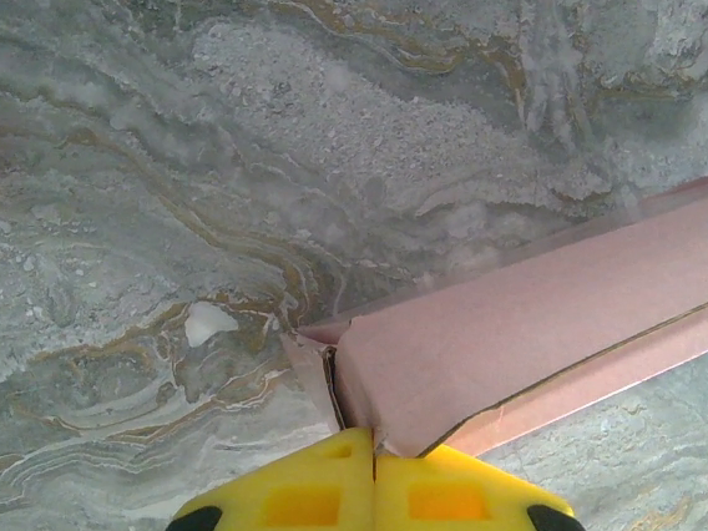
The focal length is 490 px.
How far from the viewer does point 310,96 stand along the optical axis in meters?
0.23

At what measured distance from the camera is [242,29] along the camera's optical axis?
220 mm

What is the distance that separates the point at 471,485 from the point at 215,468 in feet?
0.56

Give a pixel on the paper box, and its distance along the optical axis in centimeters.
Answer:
[545, 334], 8.9 centimeters

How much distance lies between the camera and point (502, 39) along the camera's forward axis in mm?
256

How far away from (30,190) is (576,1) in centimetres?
28.8

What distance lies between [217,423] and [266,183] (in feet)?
0.35

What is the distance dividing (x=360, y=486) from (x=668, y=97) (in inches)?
12.42

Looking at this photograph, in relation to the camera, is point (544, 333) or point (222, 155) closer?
point (544, 333)

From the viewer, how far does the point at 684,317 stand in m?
0.10

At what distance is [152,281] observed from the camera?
0.678 ft

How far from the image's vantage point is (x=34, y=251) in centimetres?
19.5

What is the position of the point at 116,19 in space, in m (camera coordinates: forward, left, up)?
(0.206, 0.099, 0.103)

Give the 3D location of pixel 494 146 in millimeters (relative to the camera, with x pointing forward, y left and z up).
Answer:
(253, -73, 62)

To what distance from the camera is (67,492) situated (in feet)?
0.64

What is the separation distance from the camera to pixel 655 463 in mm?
275

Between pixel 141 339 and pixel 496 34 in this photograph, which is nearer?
pixel 141 339

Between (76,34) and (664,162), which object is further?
(664,162)
